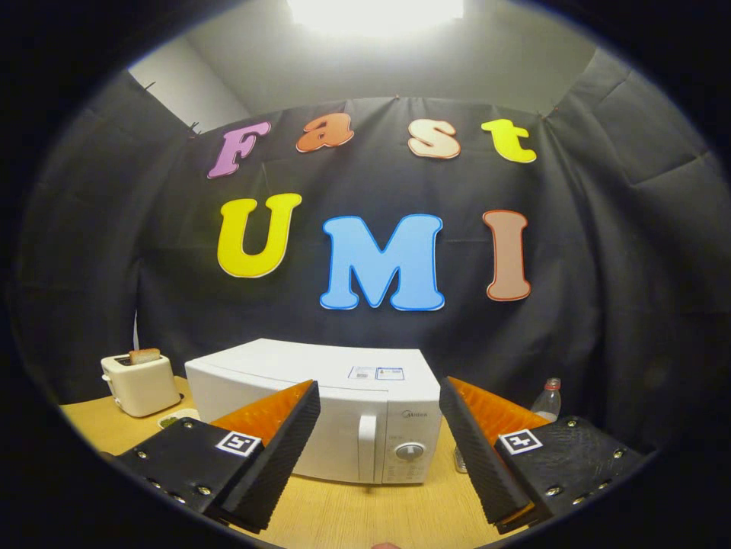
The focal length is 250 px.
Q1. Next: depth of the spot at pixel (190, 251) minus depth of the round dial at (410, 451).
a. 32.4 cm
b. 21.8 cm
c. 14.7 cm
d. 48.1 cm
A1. d

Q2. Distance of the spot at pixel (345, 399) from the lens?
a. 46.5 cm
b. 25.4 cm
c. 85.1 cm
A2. b

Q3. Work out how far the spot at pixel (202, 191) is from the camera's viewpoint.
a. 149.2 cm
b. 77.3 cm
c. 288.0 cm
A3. b

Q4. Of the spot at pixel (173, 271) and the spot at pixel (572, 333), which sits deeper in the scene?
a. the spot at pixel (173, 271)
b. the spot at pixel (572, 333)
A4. a

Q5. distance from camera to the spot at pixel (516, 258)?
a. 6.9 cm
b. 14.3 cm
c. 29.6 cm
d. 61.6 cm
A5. d

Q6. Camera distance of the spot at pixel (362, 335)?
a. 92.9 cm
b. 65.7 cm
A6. b

